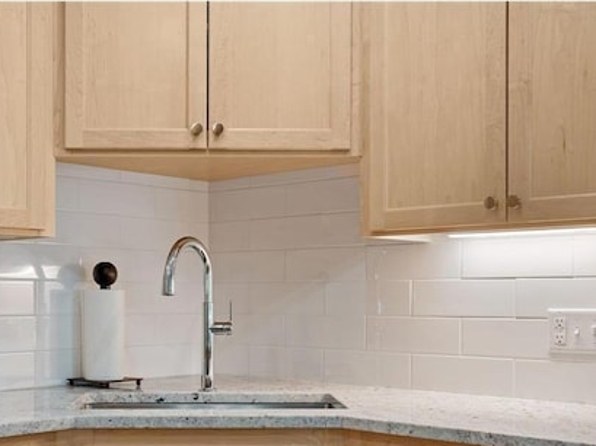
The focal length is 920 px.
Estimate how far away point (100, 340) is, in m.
2.709
